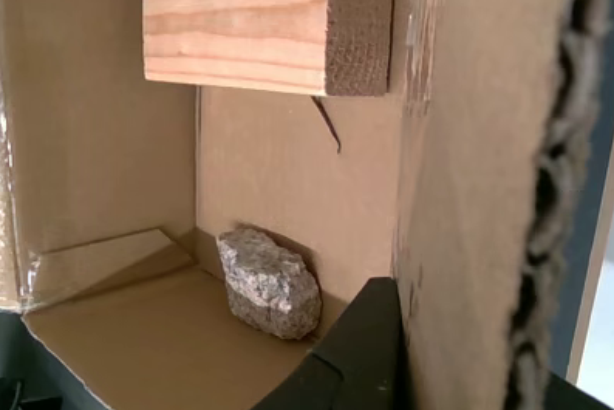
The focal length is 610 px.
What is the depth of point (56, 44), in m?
0.272
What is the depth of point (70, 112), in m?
0.285
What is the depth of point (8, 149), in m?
0.269
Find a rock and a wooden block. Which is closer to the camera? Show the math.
Rock: pixel (272, 293), depth ~ 28.4 cm
Wooden block: pixel (280, 6), depth ~ 21.8 cm
Depths: 21.8 < 28.4
Closer to the camera: wooden block
